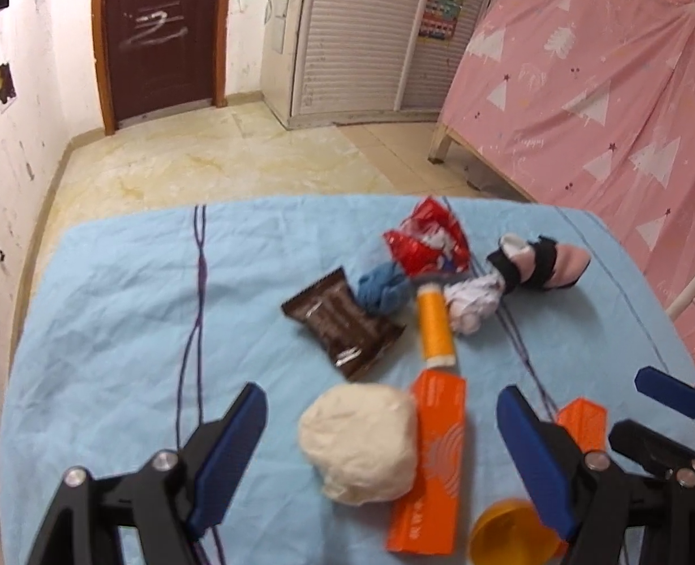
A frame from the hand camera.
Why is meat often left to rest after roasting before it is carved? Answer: Resting helps the meat hold on to its juices when it is cut.
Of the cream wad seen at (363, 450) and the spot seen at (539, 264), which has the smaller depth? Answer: the cream wad
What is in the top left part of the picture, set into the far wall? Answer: It is a closed dark brown door with pale scribbled marks on it.
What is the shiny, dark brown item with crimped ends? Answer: It is a sealed snack packet in a brown wrapper.
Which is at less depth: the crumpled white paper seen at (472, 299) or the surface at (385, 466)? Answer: the surface at (385, 466)
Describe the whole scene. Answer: A table draped in light blue cloth holds a scattering of small items, including wrappers, crumpled pieces and orange objects, with dark gripper fingers in the foreground. Behind it is a room with a pale floor, white walls and a slatted white cabinet. A pink cloth with white triangle shapes hangs on the right.
